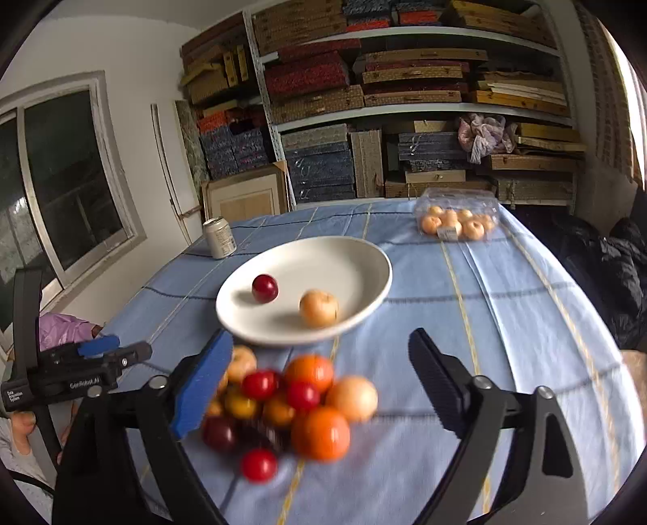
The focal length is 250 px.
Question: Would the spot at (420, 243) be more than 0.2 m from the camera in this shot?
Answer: Yes

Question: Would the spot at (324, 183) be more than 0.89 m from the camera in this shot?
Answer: Yes

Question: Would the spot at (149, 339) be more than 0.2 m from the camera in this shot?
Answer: Yes

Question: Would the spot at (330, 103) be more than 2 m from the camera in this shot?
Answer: No

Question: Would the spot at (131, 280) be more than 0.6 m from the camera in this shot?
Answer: Yes

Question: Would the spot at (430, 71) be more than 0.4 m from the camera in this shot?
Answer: Yes

